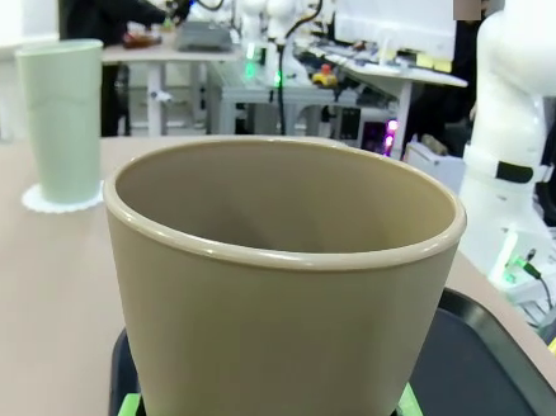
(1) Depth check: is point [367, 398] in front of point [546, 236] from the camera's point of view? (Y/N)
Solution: Y
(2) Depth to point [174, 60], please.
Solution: The camera's distance to point [174, 60] comes out to 166.7 centimetres.
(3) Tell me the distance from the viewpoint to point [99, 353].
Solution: Point [99, 353] is at a depth of 26.3 centimetres.
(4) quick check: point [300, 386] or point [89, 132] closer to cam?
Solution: Of point [300, 386] and point [89, 132], the one in front from the camera's view is point [300, 386].
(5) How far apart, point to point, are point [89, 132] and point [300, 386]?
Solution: In the real scene, point [89, 132] and point [300, 386] are separated by 41.4 centimetres, point to point.
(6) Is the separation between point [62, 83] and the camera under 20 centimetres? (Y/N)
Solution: N
